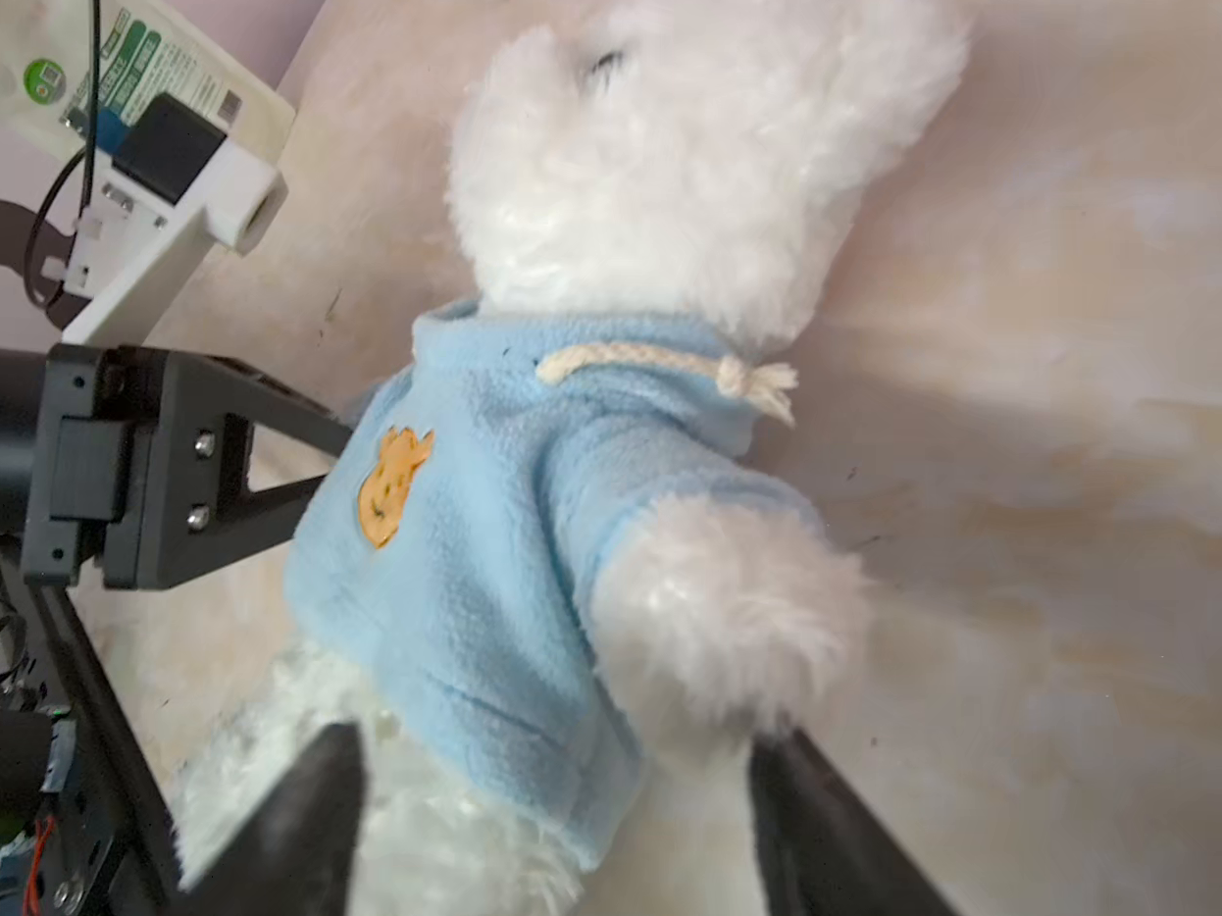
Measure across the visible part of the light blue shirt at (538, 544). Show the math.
Real size ≈ 9.9 cm
Edges: (413, 735), (687, 319)
Apparent size = √((687 - 413)² + (735 - 319)²) = 498 px
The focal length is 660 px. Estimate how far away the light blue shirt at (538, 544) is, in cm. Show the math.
Depth = focal length × real size / apparent size = 660 × 9.9 / 498 = 13.1 cm
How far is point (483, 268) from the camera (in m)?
0.176
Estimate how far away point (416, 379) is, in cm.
17.5
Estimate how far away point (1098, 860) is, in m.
0.137
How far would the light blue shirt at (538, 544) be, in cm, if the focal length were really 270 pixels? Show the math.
Depth = focal length × real size / apparent size = 270 × 9.9 / 498 = 5.4 cm
